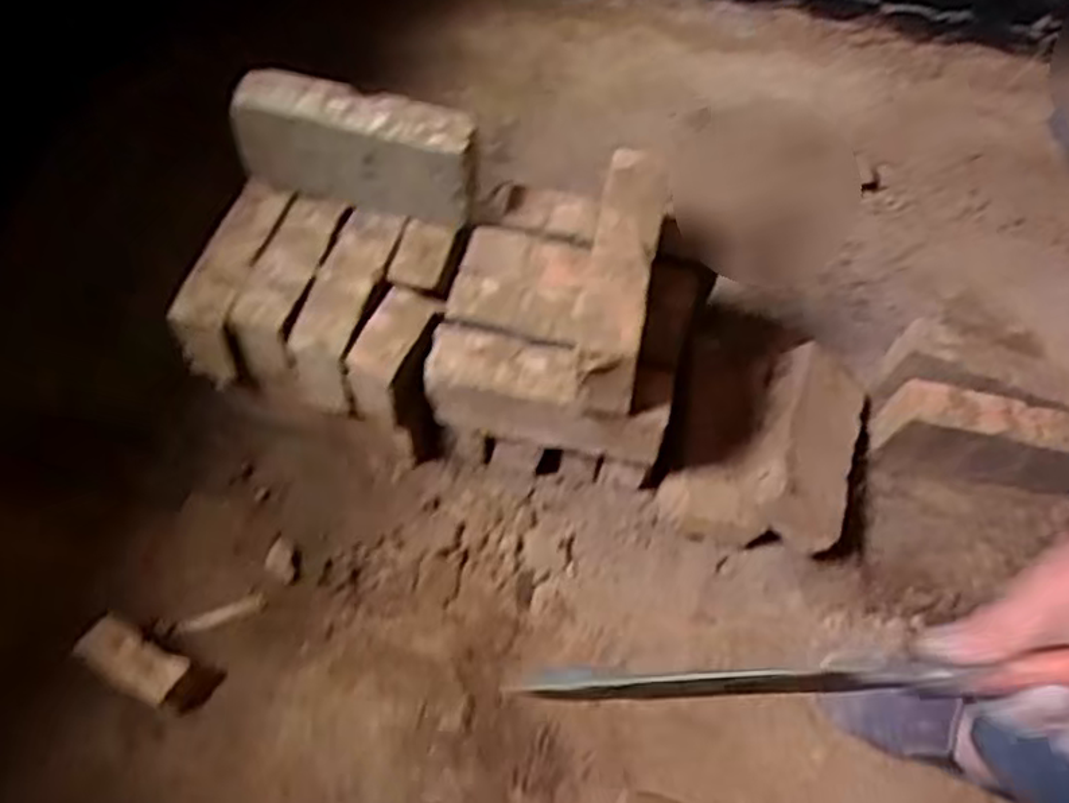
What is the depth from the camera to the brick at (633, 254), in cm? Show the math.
Edges: (644, 150), (604, 413)
Physical span across the line of sight: about 25.1 cm
Apparent span = sqrt((644 - 604)^2 + (413 - 150)^2) = 266 px
Focal length: about 880 px
Depth = focal length * physical span / apparent span = 880 * 25.1 / 266 = 83.0 cm
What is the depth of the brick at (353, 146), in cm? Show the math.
Edges: (229, 118), (476, 172)
Physical span across the line of sight: about 25.4 cm
Apparent span = sqrt((476 - 229)^2 + (172 - 118)^2) = 253 px
Depth = focal length * physical span / apparent span = 880 * 25.4 / 253 = 88.3 cm
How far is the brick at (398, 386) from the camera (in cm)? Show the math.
Edges: (408, 288), (399, 454)
Physical span across the line of sight: about 17.7 cm
Apparent span = sqrt((408 - 399)^2 + (454 - 288)^2) = 166 px
Depth = focal length * physical span / apparent span = 880 * 17.7 / 166 = 93.8 cm
